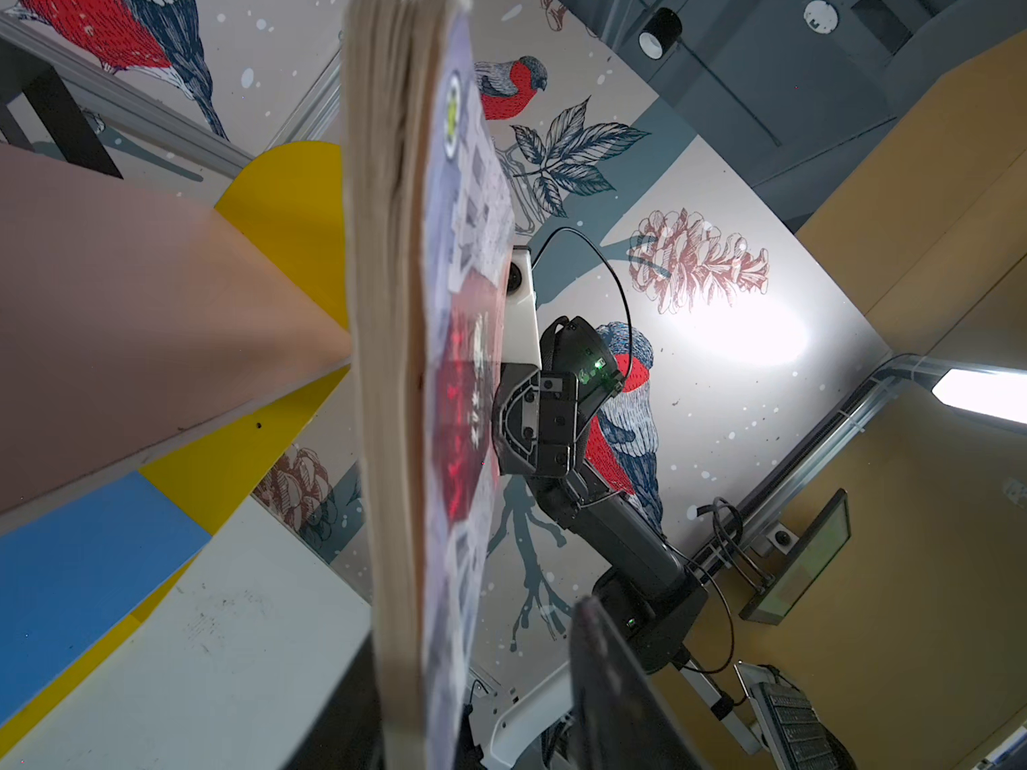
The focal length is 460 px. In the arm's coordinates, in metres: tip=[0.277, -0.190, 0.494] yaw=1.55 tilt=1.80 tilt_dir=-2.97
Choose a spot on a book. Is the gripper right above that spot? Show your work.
Book: at (403, 151)
Going straight down, the gripper lands: below the image
Gap right in the image: about -0.061 m
Gap up in the image: about -0.017 m, ignoring height (the point only appears above the landing spot because of the viewpoint)
Image right, in the arm's axes = (cos(yaw), sin(yaw)) = (cos(1.55), sin(1.55)) = (0.021, 1.000)
Image up, in the arm's axes = (-sin(yaw), cos(yaw)) = (-1.000, 0.021)
Move = gap right * image right + gap up * image up = -0.061 * (0.021, 1.000) + (-0.017) * (-1.000, 0.021) = (0.016, -0.061) m
New position = tip + move = (0.277, -0.190) + (0.016, -0.061) = (0.293, -0.251) m
Length of the move = sqrt(0.016^2 + (-0.061)^2) = 0.063 m
Lined up (within 0.02 m)? 0.063 >= 0.02, so no
